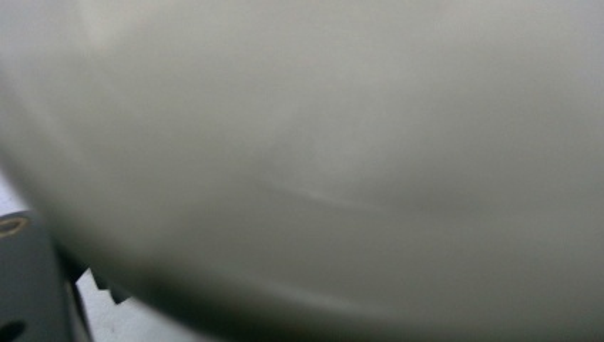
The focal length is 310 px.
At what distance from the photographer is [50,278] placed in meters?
0.059

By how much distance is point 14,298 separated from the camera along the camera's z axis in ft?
0.177

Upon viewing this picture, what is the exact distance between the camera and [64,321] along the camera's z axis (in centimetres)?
5.1

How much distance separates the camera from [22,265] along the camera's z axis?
0.062 m

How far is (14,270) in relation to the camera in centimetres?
6.0

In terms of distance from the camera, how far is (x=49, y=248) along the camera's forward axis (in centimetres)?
6.5

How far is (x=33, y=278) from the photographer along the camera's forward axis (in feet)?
0.193
